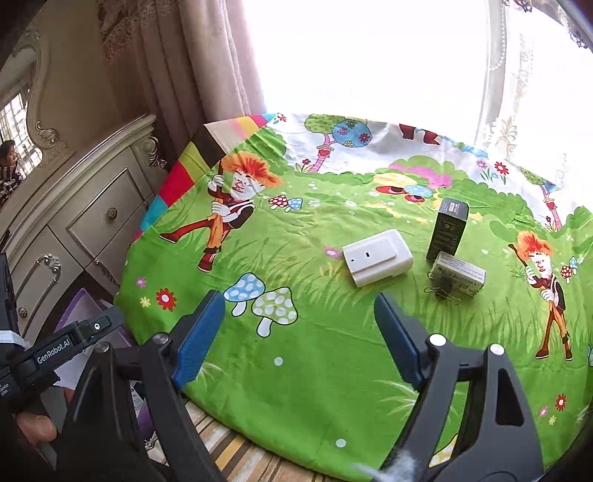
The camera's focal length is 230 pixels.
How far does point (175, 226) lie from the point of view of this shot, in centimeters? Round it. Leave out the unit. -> 35
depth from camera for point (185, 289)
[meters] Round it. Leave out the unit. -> 0.29
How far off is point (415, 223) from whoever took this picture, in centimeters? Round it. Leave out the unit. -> 34
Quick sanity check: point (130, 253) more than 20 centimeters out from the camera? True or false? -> True.
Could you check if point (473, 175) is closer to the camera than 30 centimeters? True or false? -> False.
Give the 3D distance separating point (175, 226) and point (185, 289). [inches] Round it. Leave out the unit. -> 5
